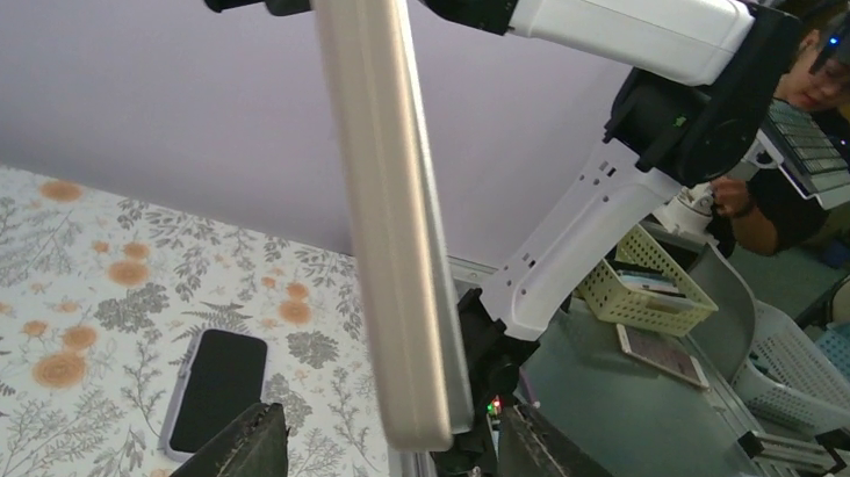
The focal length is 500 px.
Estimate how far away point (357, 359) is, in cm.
59.7
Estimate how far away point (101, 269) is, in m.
0.562
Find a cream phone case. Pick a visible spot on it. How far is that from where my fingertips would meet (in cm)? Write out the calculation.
Where the fingertips would meet: at (395, 431), depth ≈ 9.5 cm
Cream phone case: at (390, 204), depth ≈ 8.0 cm
Ahead = object depth - fingertip depth = 8.0 - 9.5 = -1.5 cm
Right of the fingertips ≈ -0.1 cm
Down from the fingertips ≈ -4.2 cm
Distance = √(ahead² + right² + down²) = √((-1.5)² + (-0.1)² + (-4.2)²) = 4.5 cm
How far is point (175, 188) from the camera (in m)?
0.741
